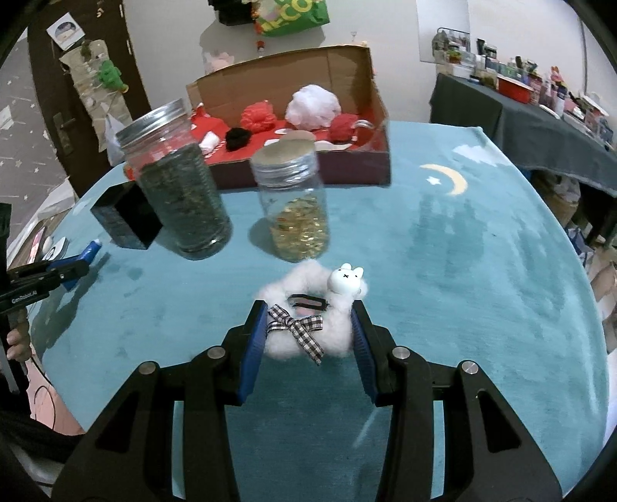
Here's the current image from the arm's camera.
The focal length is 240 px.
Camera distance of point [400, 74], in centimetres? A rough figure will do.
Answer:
approx. 91 centimetres
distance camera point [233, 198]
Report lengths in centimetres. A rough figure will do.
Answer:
approx. 25 centimetres
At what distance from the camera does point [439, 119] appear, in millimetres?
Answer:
approx. 924 millimetres
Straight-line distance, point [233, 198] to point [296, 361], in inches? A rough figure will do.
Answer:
approx. 7 inches
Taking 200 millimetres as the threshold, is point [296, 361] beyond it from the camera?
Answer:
nope
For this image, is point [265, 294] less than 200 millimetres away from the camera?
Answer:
yep
